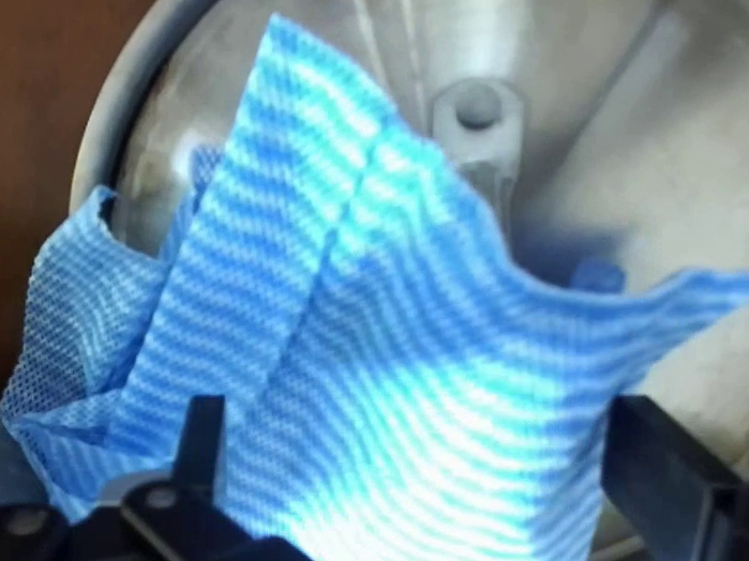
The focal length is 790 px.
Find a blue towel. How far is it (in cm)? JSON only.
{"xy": [418, 373], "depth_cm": 16.4}
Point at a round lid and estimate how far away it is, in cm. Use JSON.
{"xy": [650, 89], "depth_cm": 17.4}
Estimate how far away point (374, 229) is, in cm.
16.4
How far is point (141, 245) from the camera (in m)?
0.207
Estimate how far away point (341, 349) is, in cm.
17.2
